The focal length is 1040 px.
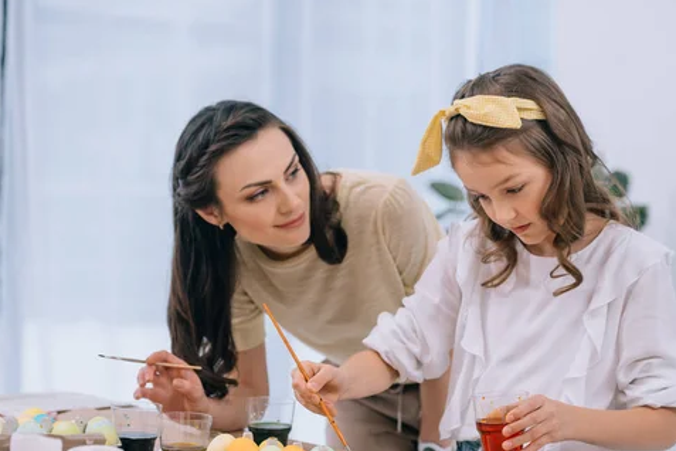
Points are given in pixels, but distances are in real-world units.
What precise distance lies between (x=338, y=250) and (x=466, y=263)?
549 millimetres

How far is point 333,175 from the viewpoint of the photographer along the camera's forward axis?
265cm

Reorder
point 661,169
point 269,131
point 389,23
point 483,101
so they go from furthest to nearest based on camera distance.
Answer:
point 389,23 → point 661,169 → point 269,131 → point 483,101

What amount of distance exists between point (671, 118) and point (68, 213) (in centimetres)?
251

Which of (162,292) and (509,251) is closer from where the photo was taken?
(509,251)

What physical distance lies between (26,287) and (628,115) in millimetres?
2595

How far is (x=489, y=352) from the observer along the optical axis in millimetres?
2005

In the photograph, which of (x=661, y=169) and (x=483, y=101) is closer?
(x=483, y=101)

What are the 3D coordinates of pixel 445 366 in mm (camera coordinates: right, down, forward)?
(225, 295, 2157)

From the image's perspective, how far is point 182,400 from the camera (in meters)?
2.29

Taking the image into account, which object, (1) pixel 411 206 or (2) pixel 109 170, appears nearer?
(1) pixel 411 206

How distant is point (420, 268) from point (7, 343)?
2.37 metres

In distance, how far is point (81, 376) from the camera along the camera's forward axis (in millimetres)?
4435

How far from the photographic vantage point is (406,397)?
281 cm

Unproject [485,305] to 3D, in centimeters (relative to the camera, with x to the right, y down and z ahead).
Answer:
(29, 16, 206)

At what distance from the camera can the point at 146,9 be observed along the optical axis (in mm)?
4491

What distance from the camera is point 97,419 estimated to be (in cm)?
193

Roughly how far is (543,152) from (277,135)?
754 millimetres

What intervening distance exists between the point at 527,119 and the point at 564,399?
51 centimetres

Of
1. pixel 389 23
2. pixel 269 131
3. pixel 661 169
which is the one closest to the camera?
pixel 269 131

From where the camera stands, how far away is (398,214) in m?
2.55

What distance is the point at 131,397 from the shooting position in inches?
182

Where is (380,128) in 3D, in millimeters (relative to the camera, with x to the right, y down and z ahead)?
(211, -482, 5149)
